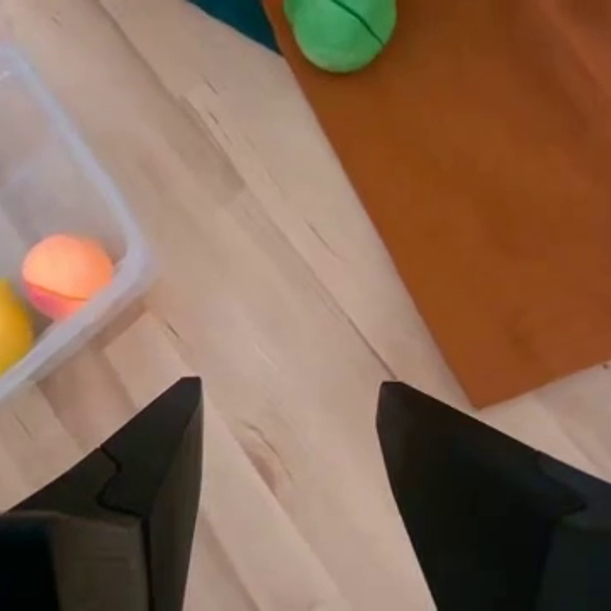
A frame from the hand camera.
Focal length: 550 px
Operator: How far is the orange cloth at x=574, y=189 from the fingertips, broken down into sideways, up-down and forward-back? Answer in a sentence.
Robot: The move is 6 in right, 1 in up and 7 in forward.
